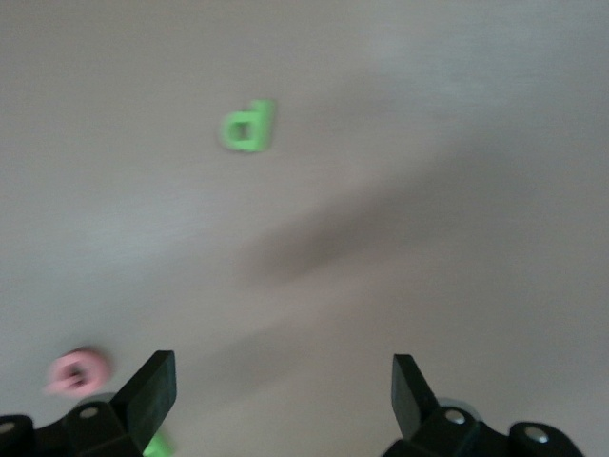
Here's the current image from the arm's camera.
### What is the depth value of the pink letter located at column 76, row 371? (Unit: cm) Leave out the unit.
26.4

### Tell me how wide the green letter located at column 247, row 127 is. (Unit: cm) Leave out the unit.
3.2

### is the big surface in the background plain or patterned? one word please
plain

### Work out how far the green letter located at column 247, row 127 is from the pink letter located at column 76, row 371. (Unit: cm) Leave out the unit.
21.4

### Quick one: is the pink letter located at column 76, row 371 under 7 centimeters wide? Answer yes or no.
Yes

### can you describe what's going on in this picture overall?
a robot gripper's two black fingers reach in from the bottom of the frame over a plain greyish surface with soft shadows on it. a green letter-like piece sits toward the top, a pink rounded one is at the lower left, and another bit of green peeks out by the left finger. the picture is a bit blurry.

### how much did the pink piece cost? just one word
unknown

